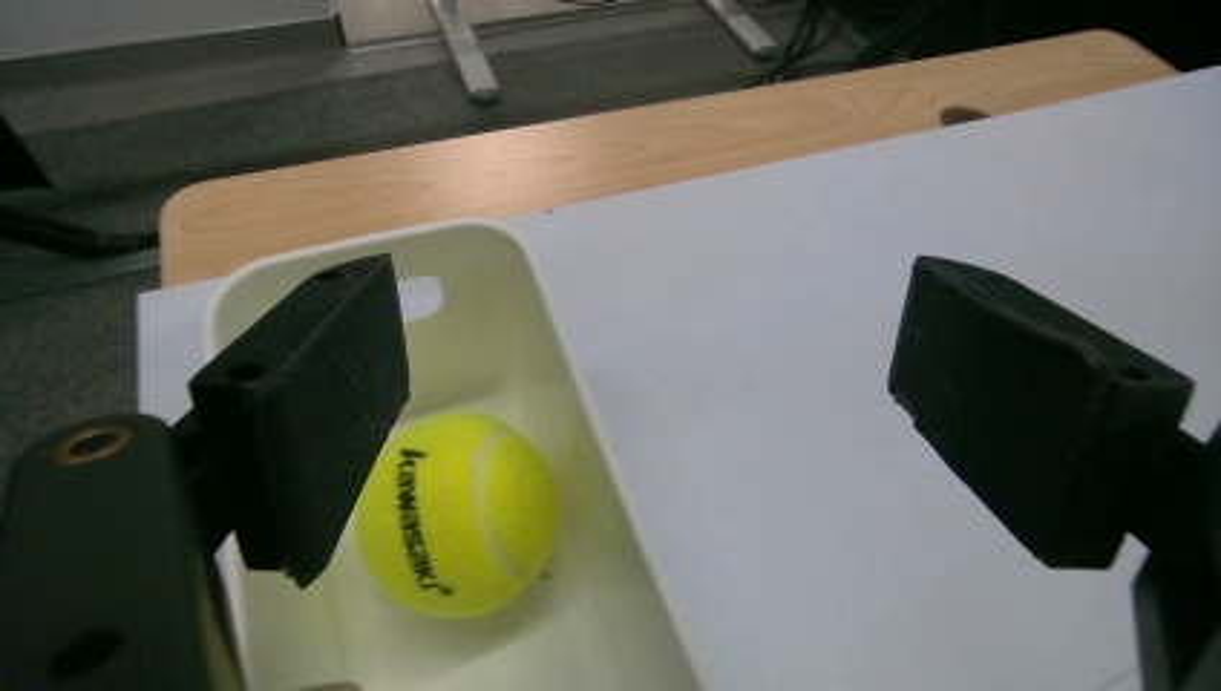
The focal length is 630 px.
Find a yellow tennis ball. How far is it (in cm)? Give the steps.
Pixel: (459, 513)
Opposite edges: (414, 609), (506, 426)
Apparent size = √((506 − 414)² + (609 − 426)²) = 205 px
Physical size ≈ 6.4 cm
Distance from the camera = focal length × physical size / apparent size = 630 × 6.4 / 205 = 19.7 cm
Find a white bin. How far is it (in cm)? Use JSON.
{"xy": [511, 358], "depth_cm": 25.3}
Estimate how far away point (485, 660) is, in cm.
22.1
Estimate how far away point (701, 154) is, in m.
0.427
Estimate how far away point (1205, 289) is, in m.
0.366
